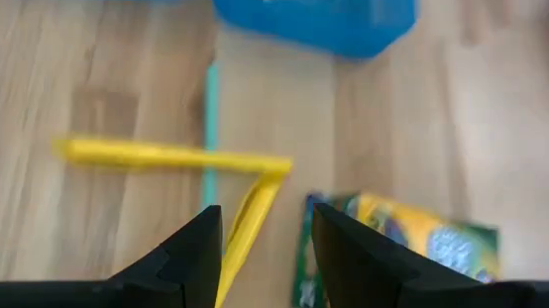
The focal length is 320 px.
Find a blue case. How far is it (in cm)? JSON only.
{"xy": [334, 26], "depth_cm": 21.0}
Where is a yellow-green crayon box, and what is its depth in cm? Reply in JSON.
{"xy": [455, 243], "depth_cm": 18.2}
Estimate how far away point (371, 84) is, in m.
0.238
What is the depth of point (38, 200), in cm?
17.3
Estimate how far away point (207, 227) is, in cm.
8.6
